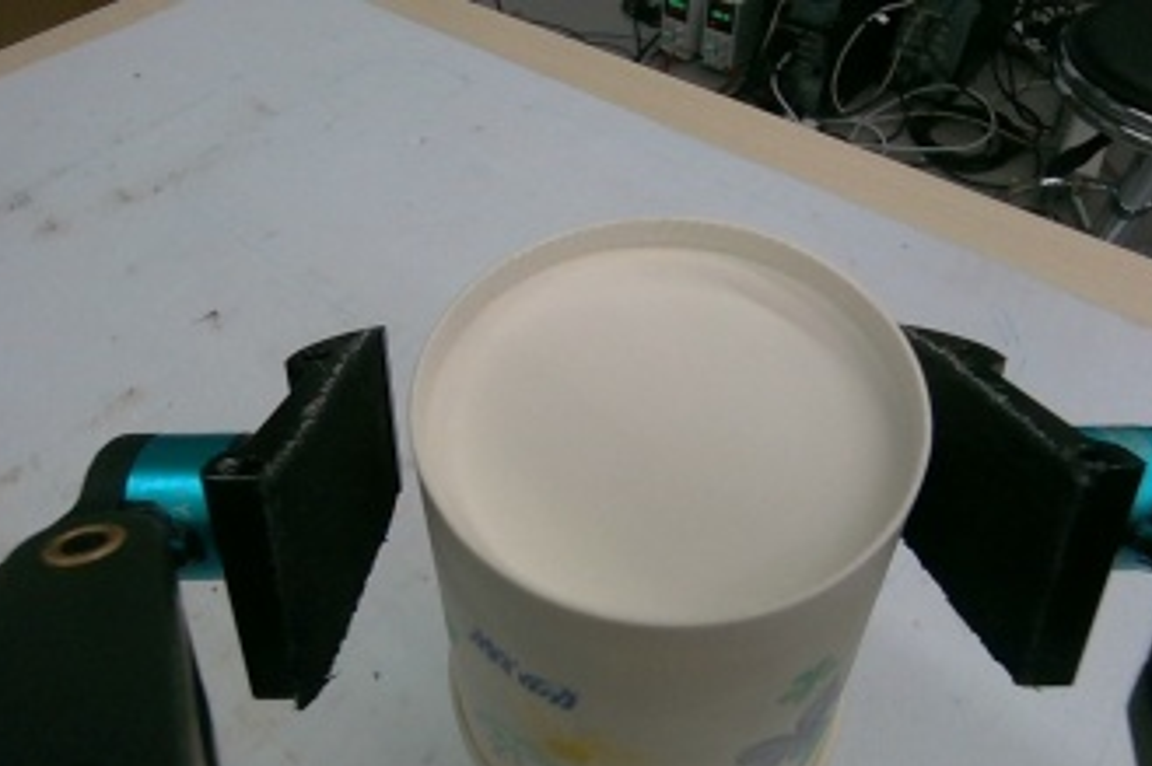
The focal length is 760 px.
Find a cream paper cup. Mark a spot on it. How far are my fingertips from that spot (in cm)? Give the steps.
Where the fingertips would meet: pixel (634, 463), depth ≈ 11.2 cm
Cream paper cup: pixel (670, 403), depth ≈ 9.1 cm
Ahead = object depth - fingertip depth = 9.1 - 11.2 = -2.1 cm
Right of the fingertips ≈ 0.3 cm
Down from the fingertips ≈ -0.8 cm
Distance = sqrt(ahead^2 + right^2 + down^2) = sqrt((-2.1)^2 + 0.3^2 + (-0.8)^2) = 2.3 cm
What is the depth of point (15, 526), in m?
0.283
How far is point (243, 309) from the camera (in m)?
0.349
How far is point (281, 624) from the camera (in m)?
0.076
